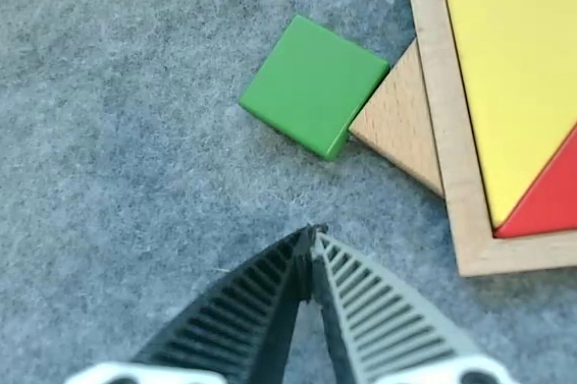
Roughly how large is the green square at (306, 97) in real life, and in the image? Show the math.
Real size ≈ 3.4 cm
Opposite edges: (285, 133), (342, 39)
Apparent size = √((342 − 285)² + (133 − 39)²) = 110 px
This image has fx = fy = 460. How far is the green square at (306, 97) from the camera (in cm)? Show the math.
Distance from the camera = focal length × real size / apparent size = 460 × 3.4 / 110 = 14.2 cm
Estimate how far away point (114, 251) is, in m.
0.161
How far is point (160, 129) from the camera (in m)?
0.165
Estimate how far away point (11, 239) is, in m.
0.175
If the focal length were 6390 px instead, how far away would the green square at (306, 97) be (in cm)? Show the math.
Distance from the camera = focal length × real size / apparent size = 6390 × 3.4 / 110 = 197.5 cm
